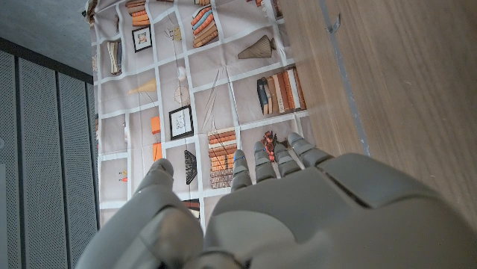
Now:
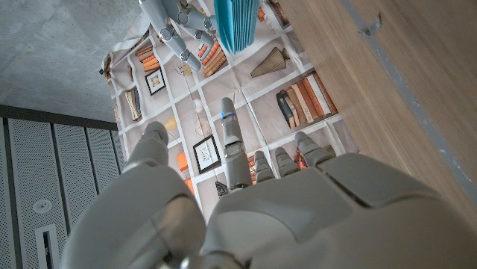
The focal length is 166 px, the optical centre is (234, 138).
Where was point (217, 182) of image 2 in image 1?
[186, 151]
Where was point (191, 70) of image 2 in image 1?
[181, 36]
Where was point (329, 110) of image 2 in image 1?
[299, 105]
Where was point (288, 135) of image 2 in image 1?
[259, 120]
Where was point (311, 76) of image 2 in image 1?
[291, 71]
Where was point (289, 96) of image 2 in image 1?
[268, 84]
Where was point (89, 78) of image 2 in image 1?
[69, 17]
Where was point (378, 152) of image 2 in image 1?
[327, 146]
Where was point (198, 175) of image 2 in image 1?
[169, 141]
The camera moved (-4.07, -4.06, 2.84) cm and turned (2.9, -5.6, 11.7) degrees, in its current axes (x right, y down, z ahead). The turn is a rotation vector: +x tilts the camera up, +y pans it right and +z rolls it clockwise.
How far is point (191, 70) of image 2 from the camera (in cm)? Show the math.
Same point in image 1: (181, 36)
Lens distortion: small, but non-square pixels can throw off triangulation
Estimated depth ~ 69.6 cm
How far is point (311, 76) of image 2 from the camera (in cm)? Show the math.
Same point in image 1: (291, 71)
Lens distortion: small, but non-square pixels can throw off triangulation
Estimated depth ~ 51.9 cm
